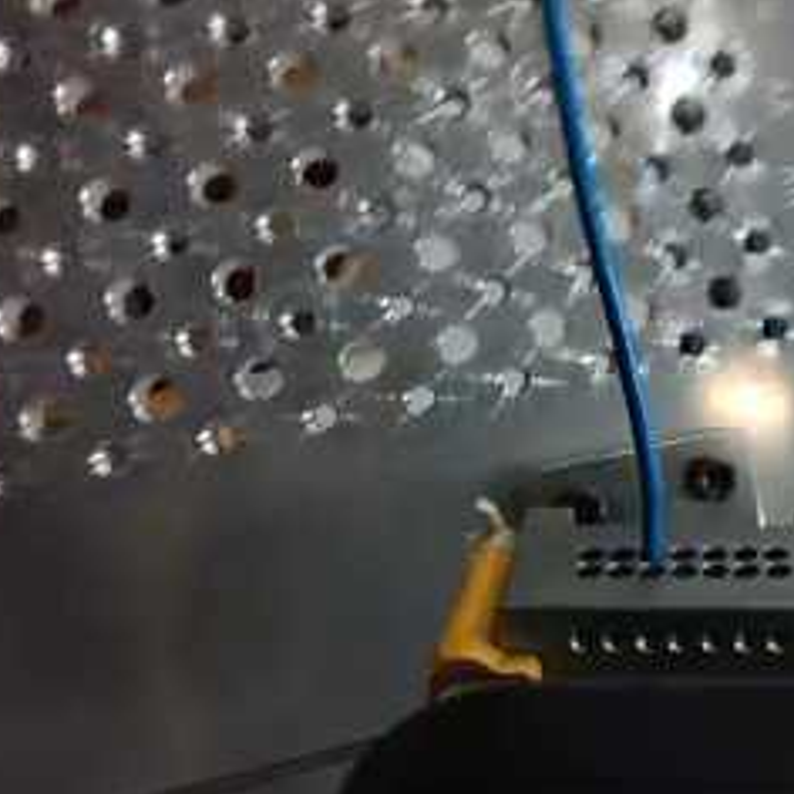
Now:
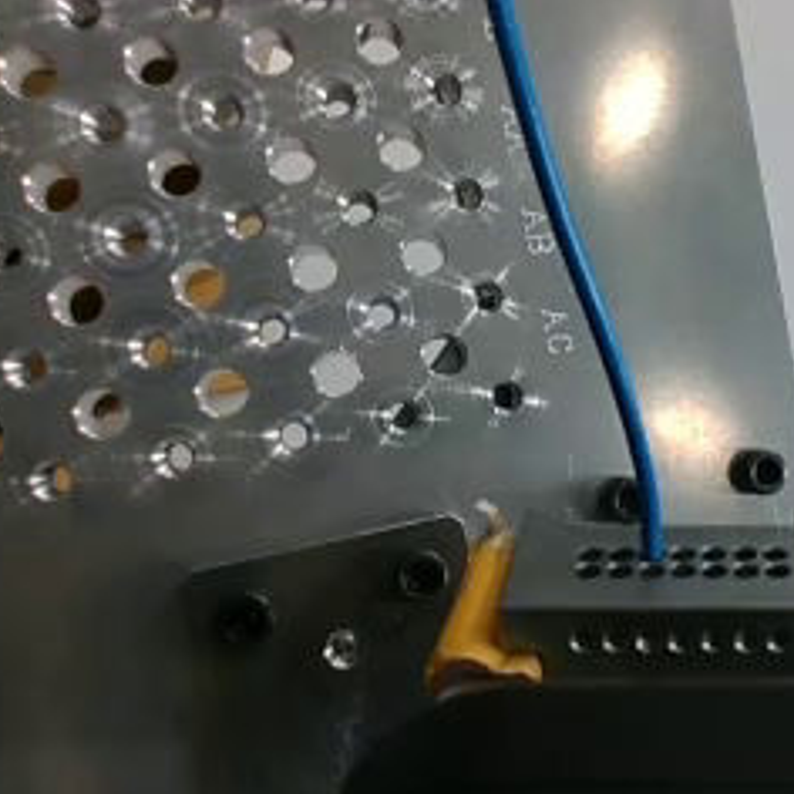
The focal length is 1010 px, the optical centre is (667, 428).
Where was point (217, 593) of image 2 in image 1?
[550, 493]
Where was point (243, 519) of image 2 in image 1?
[565, 433]
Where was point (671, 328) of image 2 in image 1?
out of view
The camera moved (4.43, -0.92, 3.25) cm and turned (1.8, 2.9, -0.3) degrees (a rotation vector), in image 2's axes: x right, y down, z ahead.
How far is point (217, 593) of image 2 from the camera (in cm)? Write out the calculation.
In image 1: (550, 493)
Lens distortion: small
With the camera's turn undone = (550, 493) rotated by (-1.8, -2.9, 0.3) degrees = (497, 525)
Shift in x = 497 - 217 = 280 px
Pixels from centre = 497 - 667 = -170 px
Depth = (focal length · move right - pixels from centre · move ahead) / shift = (1010 · 4.43 - (-170) · 3.25) / 280 = (4474.3 - (-552.5)) / 280 = 5026.8 / 280 = 18.0 cm
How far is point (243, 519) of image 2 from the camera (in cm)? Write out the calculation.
In image 1: (565, 433)
Lens distortion: small
With the camera's turn undone = (565, 433) rotated by (-1.8, -2.9, 0.3) degrees = (513, 464)
Shift in x = 513 - 243 = 270 px
Pixels from centre = 513 - 667 = -154 px
Depth = (focal length · move right - pixels from centre · move ahead) / shift = (1010 · 4.43 - (-154) · 3.25) / 270 = (4474.3 - (-500.5)) / 270 = 4974.8 / 270 = 18.4 cm
